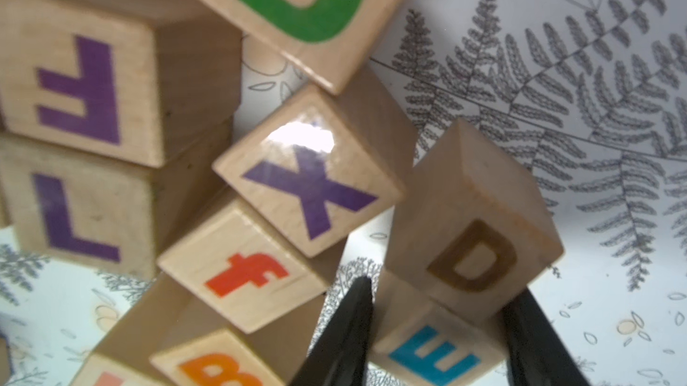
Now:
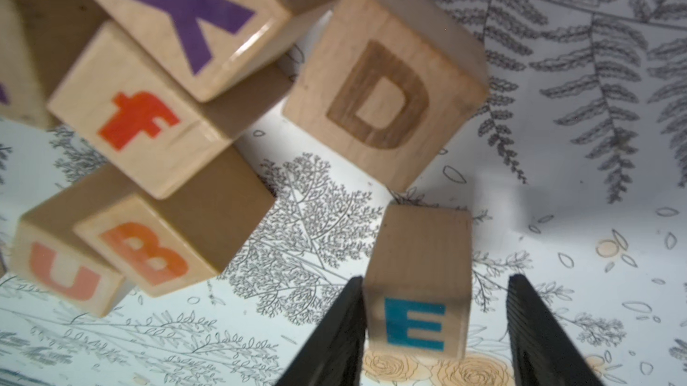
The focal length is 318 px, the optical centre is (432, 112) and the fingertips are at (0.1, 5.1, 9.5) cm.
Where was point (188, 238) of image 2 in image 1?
[267, 362]
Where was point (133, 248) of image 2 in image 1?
[211, 374]
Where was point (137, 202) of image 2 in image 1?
[225, 336]
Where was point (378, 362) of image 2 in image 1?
out of view
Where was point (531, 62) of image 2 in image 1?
[571, 185]
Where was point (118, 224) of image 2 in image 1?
[200, 355]
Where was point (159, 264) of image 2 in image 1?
out of view
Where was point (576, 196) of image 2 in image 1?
[602, 286]
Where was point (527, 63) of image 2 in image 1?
[567, 186]
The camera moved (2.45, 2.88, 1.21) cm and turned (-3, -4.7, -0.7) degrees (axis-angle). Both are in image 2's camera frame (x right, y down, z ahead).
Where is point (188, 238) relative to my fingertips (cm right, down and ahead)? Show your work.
In image 1: (267, 362)
Lens distortion: small
With the camera's turn undone = (267, 362) rotated by (3, 4.7, 0.7) degrees = (302, 326)
Parallax in x = 302 - 188 = 114 px
Pixels from centre = 302 - 432 = -130 px
Depth = (focal length × move right - pixels from centre × move ahead) / parallax = (318 × 2.45 - (-130) × 1.21) / 114 = (779.1 - (-157.3)) / 114 = 936.4 / 114 = 8.2 cm
Right of the camera ≈ -6.3 cm
Down from the camera ≈ 3.0 cm
Offset = (right, down, depth) - fingertips = (-6.3, 3.0, 8.2) - (0.1, 5.1, 9.5) = (-6.4, -2.1, -1.3) cm
Is that point where the fingertips would close? no
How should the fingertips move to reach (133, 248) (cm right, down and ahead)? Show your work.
In image 1: (211, 374)
Lens distortion: small
With the camera's turn undone = (211, 374) rotated by (3, 4.7, 0.7) degrees = (252, 333)
Parallax in x = 252 - 133 = 119 px
Pixels from centre = 252 - 432 = -180 px
Depth = (focal length × move right - pixels from centre × move ahead) / parallax = (318 × 2.45 - (-180) × 1.21) / 119 = (779.1 - (-217.8)) / 119 = 996.9 / 119 = 8.4 cm
Right of the camera ≈ -7.9 cm
Down from the camera ≈ 3.4 cm
Offset = (right, down, depth) - fingertips = (-7.9, 3.4, 8.4) - (0.1, 5.1, 9.5) = (-8.0, -1.7, -1.1) cm
Is that point where the fingertips would close? no
